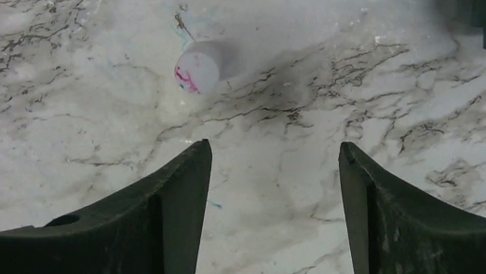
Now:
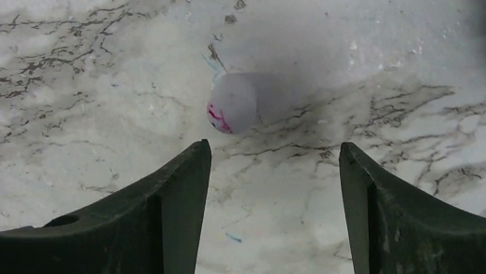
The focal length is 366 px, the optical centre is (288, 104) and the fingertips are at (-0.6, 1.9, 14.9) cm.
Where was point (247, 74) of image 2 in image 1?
[213, 41]
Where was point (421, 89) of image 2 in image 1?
[377, 48]
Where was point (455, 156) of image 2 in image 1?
[417, 112]
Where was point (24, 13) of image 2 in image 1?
out of view
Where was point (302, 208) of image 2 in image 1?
[276, 171]
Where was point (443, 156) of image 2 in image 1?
[405, 112]
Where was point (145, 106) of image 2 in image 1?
[120, 77]
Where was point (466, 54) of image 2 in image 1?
[416, 12]
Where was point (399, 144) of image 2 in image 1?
[363, 103]
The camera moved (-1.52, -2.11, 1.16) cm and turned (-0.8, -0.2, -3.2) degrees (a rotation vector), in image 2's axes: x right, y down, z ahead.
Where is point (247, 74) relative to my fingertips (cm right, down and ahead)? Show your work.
In image 1: (213, 41)
Lens distortion: small
Corrected for the turn = (213, 41) rotated by (0.8, 0.2, 3.2) degrees = (218, 32)
Shift in y = 32 - 74 = -42 px
Pixels from centre = 32 - 104 = -72 px
Depth = (focal length * move down - pixels from centre * move ahead) / shift = (366 * (-2.11) - (-72) * 1.16) / (-42) = (-772.26 - (-83.52)) / (-42) = -688.74 / (-42) = 16.4 cm
Right of the camera = (x - centre x) * depth / focal length = (247 - 288) * 16.4 / 366 = -1.8 cm
Down from the camera = (y - centre y) * depth / focal length = (74 - 104) * 16.4 / 366 = -1.3 cm
Offset = (right, down, depth) - fingertips = (-1.8, -1.3, 16.4) - (-0.6, 1.9, 14.9) = (-1.2, -3.2, 1.5) cm
Between the fingers? no
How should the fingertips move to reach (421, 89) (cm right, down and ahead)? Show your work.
In image 1: (377, 48)
Lens distortion: small
Corrected for the turn = (377, 48) rotated by (0.8, 0.2, 3.2) degrees = (382, 48)
Shift in y = 48 - 89 = -41 px
Pixels from centre = 48 - 104 = -56 px
Depth = (focal length * move down - pixels from centre * move ahead) / shift = (366 * (-2.11) - (-56) * 1.16) / (-41) = (-772.26 - (-64.96)) / (-41) = -707.3 / (-41) = 17.3 cm
Right of the camera = (x - centre x) * depth / focal length = (421 - 288) * 17.3 / 366 = 6.3 cm
Down from the camera = (y - centre y) * depth / focal length = (89 - 104) * 17.3 / 366 = -0.7 cm
Offset = (right, down, depth) - fingertips = (6.3, -0.7, 17.3) - (-0.6, 1.9, 14.9) = (6.9, -2.6, 2.4) cm
Between the fingers? no
